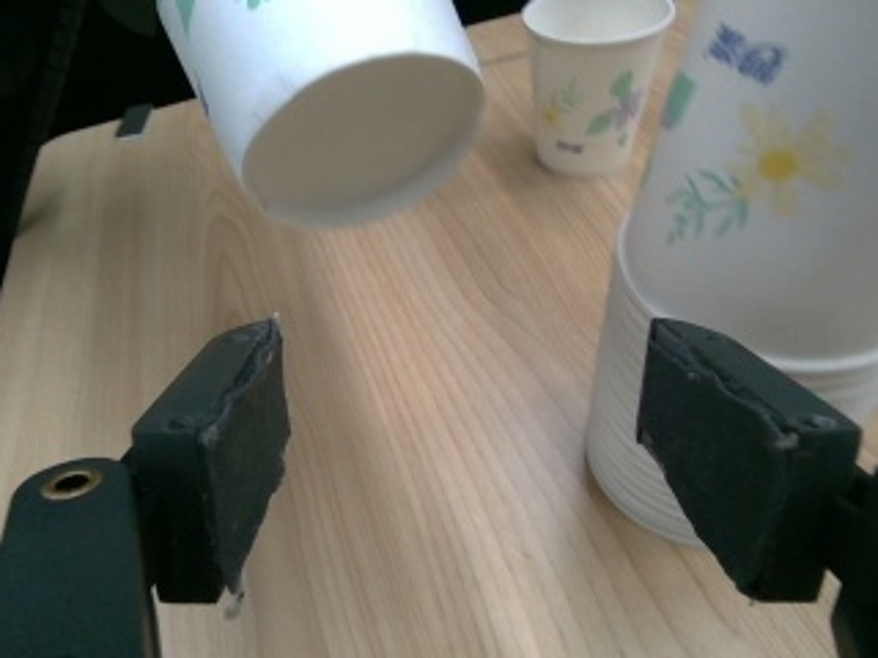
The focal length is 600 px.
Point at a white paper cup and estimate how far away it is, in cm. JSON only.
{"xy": [338, 83], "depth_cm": 10.1}
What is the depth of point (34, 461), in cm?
25.0
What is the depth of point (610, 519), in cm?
20.3
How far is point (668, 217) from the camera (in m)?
0.13
